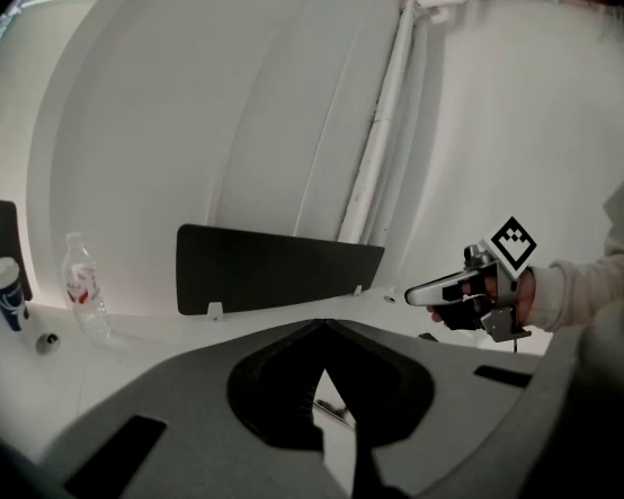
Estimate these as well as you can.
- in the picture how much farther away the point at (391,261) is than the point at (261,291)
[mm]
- Estimated 580 mm.
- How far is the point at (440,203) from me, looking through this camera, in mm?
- Estimated at 853 mm.
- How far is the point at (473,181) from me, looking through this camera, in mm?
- Depth: 688 mm.
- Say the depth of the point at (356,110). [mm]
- It's 597 mm away.
